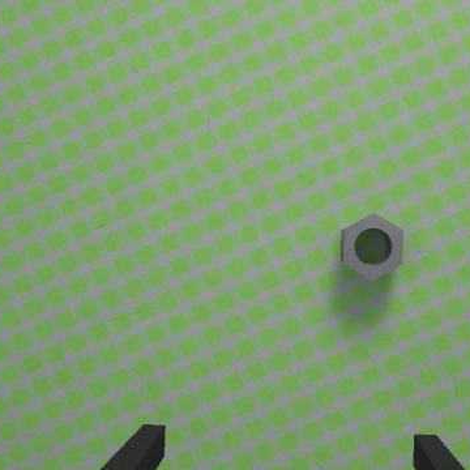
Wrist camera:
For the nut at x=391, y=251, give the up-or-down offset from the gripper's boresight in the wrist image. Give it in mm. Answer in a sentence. From the hand camera's perspective, the nut at x=391, y=251 is offset from the gripper centerline by 56 millimeters up.
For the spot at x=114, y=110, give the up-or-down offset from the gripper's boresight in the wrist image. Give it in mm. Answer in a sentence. From the hand camera's perspective, the spot at x=114, y=110 is offset from the gripper centerline by 139 millimeters up.
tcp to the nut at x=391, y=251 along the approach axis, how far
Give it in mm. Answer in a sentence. The remaining forward travel before the fingers are even with the nut at x=391, y=251 is 98 millimeters.
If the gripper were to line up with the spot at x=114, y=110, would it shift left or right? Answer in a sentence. Measured against the claw, the spot at x=114, y=110 lies left.
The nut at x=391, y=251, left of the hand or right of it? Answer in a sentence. Relative to the end effector, the nut at x=391, y=251 falls on the right.
